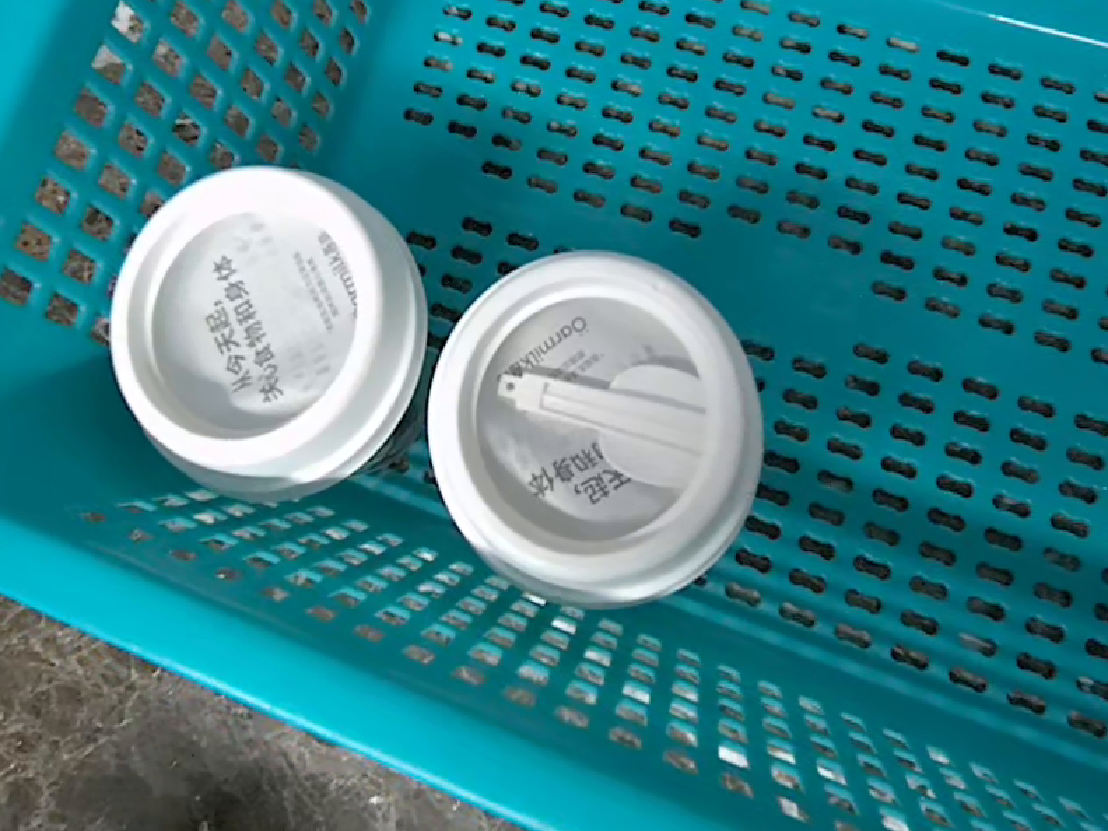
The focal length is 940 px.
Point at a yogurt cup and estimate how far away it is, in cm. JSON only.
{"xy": [270, 283], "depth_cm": 22.1}
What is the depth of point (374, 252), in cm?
20.5
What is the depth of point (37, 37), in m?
0.201
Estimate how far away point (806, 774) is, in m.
0.187
